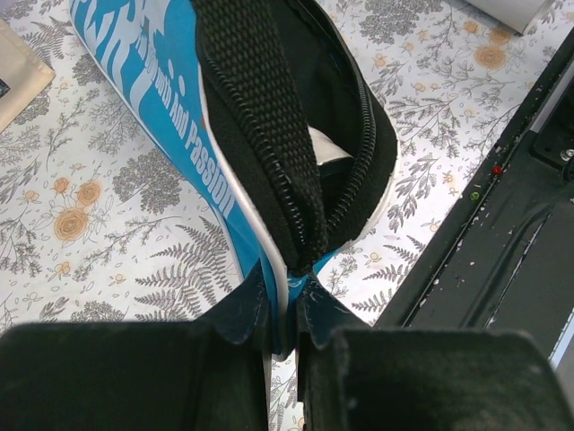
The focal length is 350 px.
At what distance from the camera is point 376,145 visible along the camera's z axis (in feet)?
0.388

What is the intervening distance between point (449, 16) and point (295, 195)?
517mm

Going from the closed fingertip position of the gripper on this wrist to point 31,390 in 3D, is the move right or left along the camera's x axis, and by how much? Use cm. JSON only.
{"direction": "left", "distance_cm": 2.0}

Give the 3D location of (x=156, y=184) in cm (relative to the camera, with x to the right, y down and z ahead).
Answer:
(-15.6, -4.1, 41.3)

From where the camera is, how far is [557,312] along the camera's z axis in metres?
0.337

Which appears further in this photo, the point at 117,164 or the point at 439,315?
the point at 117,164

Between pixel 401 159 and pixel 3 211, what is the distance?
0.475m

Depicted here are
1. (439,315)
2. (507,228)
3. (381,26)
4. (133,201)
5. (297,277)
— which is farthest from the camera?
(381,26)

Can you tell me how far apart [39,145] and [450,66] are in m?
0.540

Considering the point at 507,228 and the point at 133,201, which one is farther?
the point at 133,201

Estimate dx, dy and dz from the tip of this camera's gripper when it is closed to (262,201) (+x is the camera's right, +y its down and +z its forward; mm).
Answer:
(-6, -24, -45)

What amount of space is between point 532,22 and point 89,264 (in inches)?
24.04

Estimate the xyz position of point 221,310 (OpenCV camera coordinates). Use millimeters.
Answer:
(-17, 23, 87)

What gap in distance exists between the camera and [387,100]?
1.434 feet

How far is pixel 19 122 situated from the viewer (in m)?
0.456

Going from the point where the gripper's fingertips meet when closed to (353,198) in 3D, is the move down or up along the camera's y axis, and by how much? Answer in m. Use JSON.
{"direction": "up", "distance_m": 0.026}

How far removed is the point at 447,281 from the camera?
356 millimetres

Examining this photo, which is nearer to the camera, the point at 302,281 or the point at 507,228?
the point at 302,281

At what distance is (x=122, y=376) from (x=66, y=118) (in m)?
0.525

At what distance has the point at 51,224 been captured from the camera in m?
0.402

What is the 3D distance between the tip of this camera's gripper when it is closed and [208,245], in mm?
249

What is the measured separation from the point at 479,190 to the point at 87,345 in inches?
16.88

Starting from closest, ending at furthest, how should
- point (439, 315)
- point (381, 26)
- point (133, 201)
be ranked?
point (439, 315), point (133, 201), point (381, 26)

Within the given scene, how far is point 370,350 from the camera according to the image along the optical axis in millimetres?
34

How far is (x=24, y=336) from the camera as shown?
0.033 meters

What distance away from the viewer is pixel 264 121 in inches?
4.06

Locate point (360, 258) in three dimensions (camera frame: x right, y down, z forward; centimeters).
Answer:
(7.7, 4.1, 36.9)
